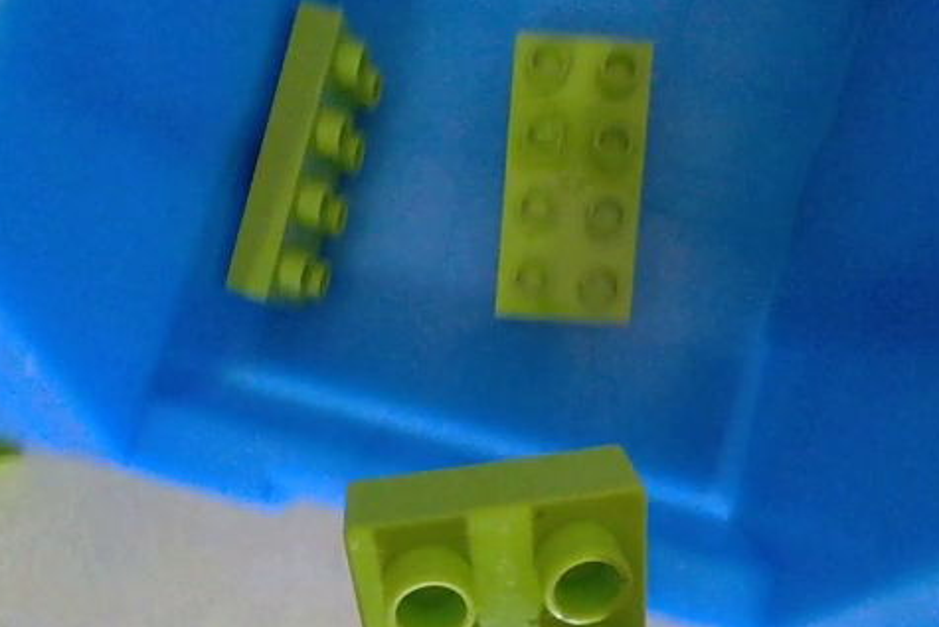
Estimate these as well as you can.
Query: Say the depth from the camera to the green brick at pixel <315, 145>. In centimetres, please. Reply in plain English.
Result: From the viewpoint of this photo, the green brick at pixel <315, 145> is 17.1 centimetres away.
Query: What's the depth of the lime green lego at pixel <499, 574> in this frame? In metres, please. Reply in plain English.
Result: Relative to the camera, the lime green lego at pixel <499, 574> sits at a depth of 0.080 metres.
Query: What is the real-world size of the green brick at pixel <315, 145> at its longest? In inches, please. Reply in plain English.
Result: The longest measurement of the green brick at pixel <315, 145> is around 2.4 inches.
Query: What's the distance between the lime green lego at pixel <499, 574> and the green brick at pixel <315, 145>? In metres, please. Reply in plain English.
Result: From the lime green lego at pixel <499, 574> to the green brick at pixel <315, 145> it is 0.124 metres.
